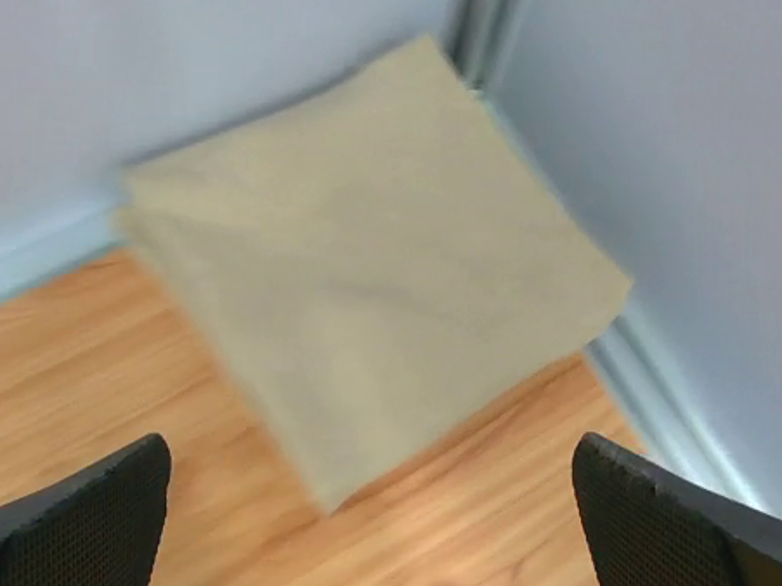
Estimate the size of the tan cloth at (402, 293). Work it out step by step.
Actual span ≈ 21.4 cm
Edge pixels: (275, 114), (482, 405)
Span in the image = √((482 - 275)² + (405 - 114)²) = 357 px
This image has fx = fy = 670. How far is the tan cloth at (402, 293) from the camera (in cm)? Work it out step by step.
Distance = focal length · actual span / span in the image = 670 · 21.4 / 357 = 40.2 cm
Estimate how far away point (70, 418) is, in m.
0.366
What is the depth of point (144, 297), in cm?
38.8
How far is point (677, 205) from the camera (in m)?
0.356
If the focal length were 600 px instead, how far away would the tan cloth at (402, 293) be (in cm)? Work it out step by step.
Distance = focal length · actual span / span in the image = 600 · 21.4 / 357 = 36.0 cm
